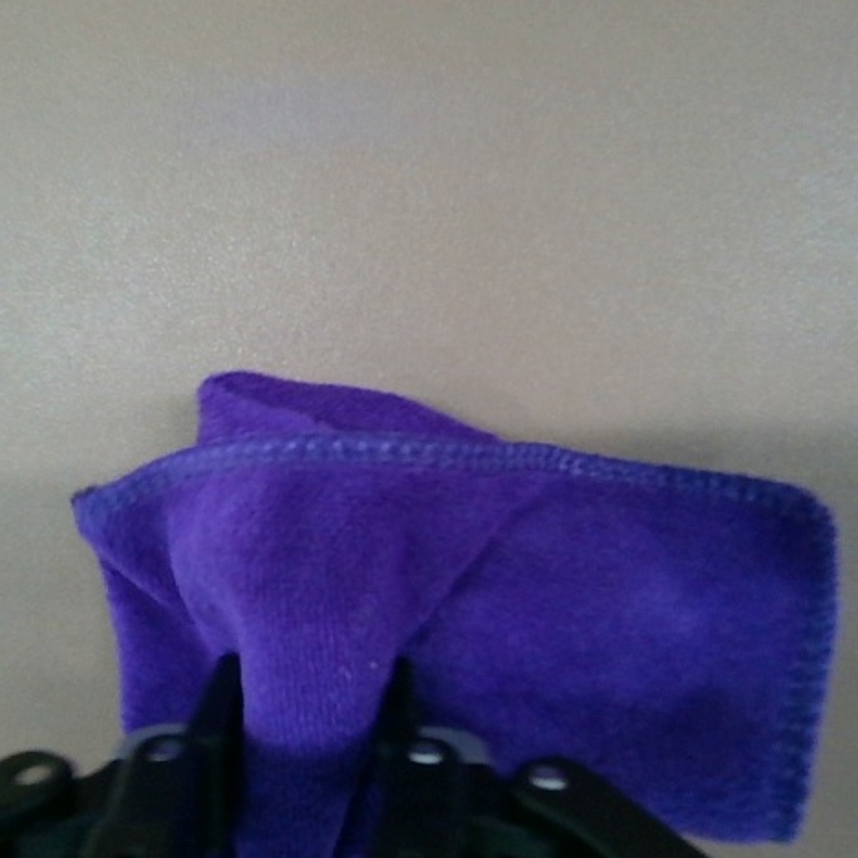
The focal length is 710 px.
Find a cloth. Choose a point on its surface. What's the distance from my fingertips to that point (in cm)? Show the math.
Where the fingertips would meet: at (316, 699), depth ≈ 16.4 cm
Cloth: at (621, 617), depth ≈ 14.5 cm
Ahead = object depth − fingertip depth = 14.5 − 16.4 = -1.9 cm
Right of the fingertips ≈ 6.4 cm
Down from the fingertips ≈ -2.4 cm
Distance = √(ahead² + right² + down²) = √((-1.9)² + 6.4² + (-2.4)²) = 7.1 cm
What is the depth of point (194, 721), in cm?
12.4
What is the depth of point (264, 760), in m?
0.119
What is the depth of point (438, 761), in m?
0.111
